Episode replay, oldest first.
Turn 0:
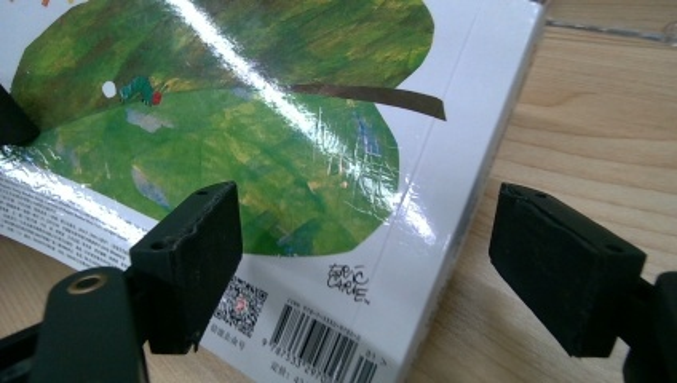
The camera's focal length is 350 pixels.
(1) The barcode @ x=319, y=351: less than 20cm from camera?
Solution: yes
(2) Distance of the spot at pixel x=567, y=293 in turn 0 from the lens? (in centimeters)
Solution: 6.6
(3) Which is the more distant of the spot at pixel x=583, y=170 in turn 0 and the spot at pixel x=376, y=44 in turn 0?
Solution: spot at pixel x=583, y=170 in turn 0
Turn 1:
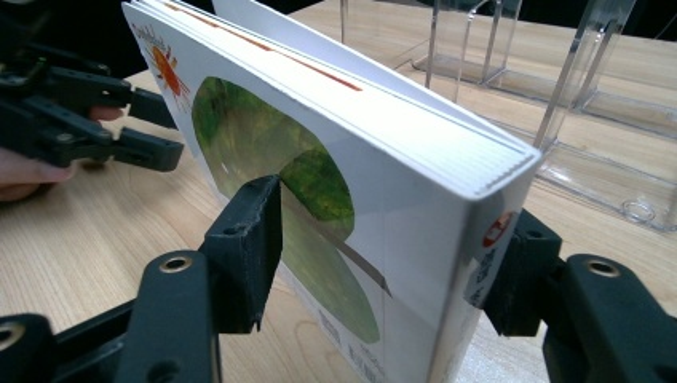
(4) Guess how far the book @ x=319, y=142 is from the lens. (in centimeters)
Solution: 7.7
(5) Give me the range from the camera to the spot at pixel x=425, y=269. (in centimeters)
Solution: 6.7
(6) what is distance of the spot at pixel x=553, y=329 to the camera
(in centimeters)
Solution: 7.2
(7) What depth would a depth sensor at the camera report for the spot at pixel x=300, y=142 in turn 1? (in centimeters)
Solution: 8.4
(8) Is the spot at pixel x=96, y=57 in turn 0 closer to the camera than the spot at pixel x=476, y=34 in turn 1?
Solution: yes
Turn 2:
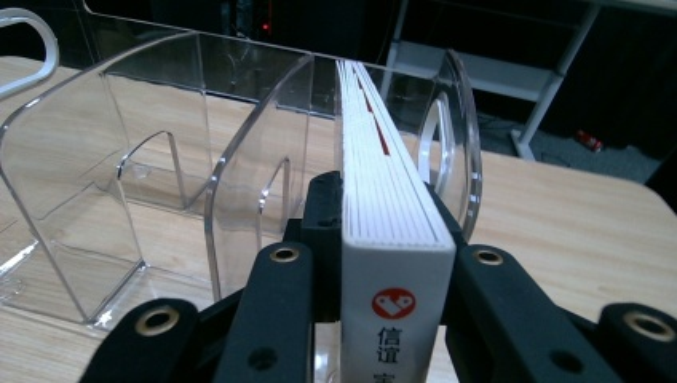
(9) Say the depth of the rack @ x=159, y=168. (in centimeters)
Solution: 30.4
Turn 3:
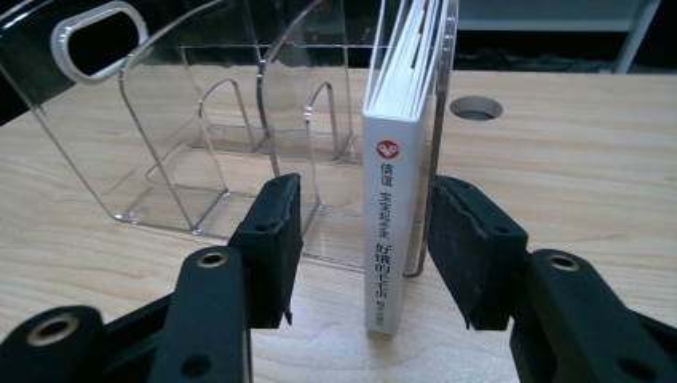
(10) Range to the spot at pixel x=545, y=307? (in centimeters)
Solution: 6.0
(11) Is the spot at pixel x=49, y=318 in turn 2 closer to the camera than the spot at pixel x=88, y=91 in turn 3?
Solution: yes
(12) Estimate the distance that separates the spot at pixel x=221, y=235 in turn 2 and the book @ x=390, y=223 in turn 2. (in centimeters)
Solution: 7.9
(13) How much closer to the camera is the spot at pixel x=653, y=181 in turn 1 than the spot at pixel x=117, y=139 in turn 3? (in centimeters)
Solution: 4.9
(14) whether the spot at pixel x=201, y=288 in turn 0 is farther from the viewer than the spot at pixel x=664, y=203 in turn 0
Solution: no
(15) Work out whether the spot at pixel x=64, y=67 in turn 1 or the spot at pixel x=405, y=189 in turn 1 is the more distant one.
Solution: spot at pixel x=64, y=67 in turn 1
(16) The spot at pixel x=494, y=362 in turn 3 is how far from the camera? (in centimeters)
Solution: 16.9
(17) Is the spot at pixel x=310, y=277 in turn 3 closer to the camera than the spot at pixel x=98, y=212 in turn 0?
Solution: no
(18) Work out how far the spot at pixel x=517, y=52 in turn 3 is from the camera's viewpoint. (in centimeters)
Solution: 180.6
